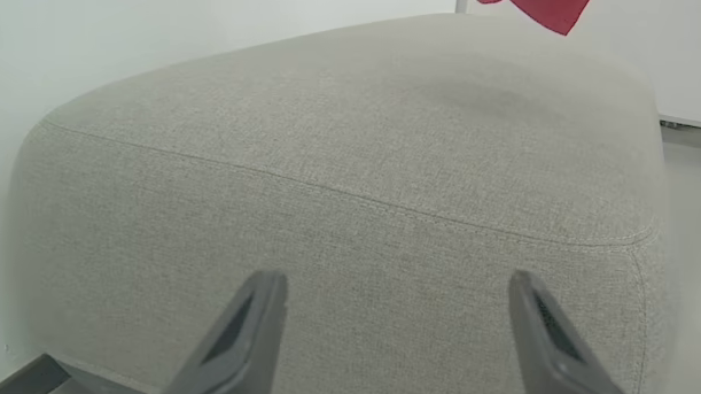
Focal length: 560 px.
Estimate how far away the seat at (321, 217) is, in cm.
44.5
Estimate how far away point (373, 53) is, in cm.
63.7
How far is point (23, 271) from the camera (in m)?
0.502
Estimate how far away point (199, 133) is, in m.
0.426
